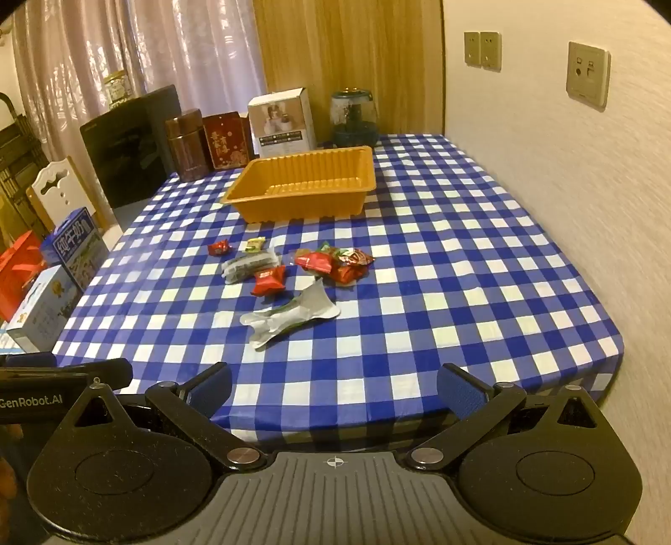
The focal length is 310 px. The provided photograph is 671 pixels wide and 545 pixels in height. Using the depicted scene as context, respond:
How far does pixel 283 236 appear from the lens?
0.525 m

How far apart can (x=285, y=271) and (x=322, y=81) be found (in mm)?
622

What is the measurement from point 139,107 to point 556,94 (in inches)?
44.46

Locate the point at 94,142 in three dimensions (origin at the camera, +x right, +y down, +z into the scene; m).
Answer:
(-0.884, -0.542, 0.804)

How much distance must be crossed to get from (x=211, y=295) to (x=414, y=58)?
0.814 metres

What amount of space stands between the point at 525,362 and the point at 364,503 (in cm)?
32.7

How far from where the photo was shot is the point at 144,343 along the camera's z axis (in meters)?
0.377

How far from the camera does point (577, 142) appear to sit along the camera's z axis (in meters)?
0.323

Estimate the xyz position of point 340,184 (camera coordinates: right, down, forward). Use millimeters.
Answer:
(12, -227, 646)

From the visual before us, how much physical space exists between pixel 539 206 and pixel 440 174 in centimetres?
24.7

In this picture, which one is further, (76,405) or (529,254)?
(529,254)

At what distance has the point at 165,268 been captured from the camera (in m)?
0.500

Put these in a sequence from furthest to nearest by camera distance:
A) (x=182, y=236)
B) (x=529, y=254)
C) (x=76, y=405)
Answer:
(x=182, y=236)
(x=529, y=254)
(x=76, y=405)

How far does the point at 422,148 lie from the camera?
0.768 metres

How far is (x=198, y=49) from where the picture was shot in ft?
3.956

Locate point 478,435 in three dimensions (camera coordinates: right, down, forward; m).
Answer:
(0.033, 0.033, 0.061)

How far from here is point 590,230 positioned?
0.341 metres

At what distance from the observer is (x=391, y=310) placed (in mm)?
378

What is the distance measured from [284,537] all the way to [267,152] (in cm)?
82.8

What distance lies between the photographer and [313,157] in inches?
25.32

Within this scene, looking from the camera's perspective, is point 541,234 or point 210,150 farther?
point 210,150

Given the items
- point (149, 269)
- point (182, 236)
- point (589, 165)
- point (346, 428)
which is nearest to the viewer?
point (346, 428)

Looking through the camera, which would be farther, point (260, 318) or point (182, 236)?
point (182, 236)
